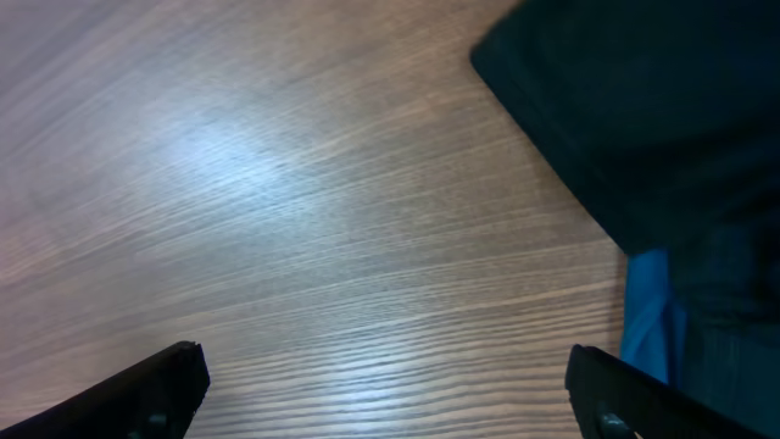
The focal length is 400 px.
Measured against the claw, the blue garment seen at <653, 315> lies right.
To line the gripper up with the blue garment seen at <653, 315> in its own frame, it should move 14.3 cm right and 6.4 cm down.
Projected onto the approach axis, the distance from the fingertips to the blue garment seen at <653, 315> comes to 9.9 cm.
